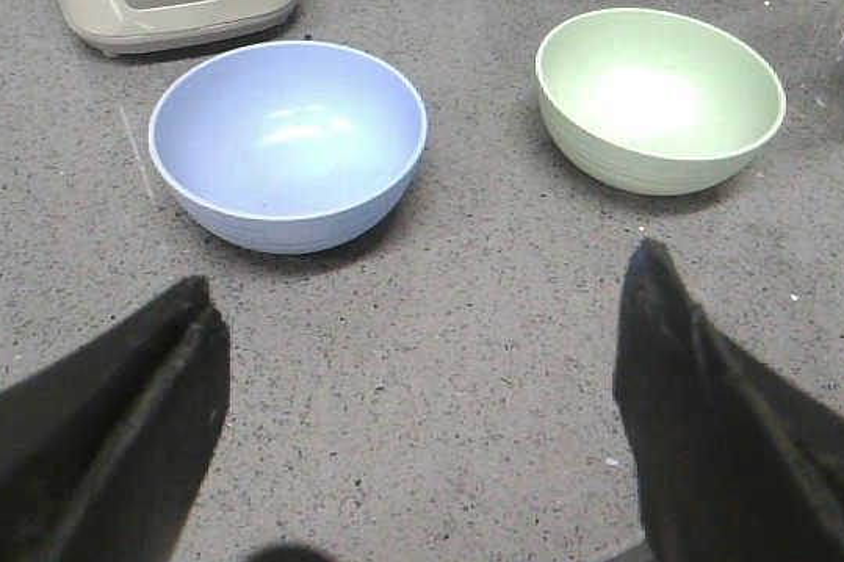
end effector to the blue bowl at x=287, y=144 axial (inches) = 12.2
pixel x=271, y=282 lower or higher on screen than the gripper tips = higher
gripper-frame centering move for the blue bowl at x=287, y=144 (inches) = 3.1 left, 2.6 down
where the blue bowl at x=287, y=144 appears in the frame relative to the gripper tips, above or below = above
